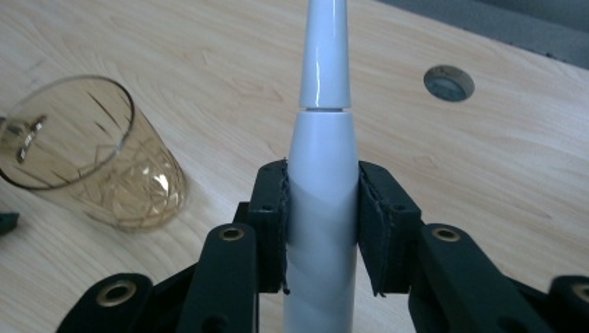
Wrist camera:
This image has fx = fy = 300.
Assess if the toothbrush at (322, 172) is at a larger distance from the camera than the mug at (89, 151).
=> Nope
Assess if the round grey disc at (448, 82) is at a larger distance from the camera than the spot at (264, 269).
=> Yep
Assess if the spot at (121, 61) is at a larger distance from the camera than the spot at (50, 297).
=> Yep
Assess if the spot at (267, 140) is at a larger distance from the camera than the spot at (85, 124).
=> Yep
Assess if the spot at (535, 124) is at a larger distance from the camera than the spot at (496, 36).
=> Nope
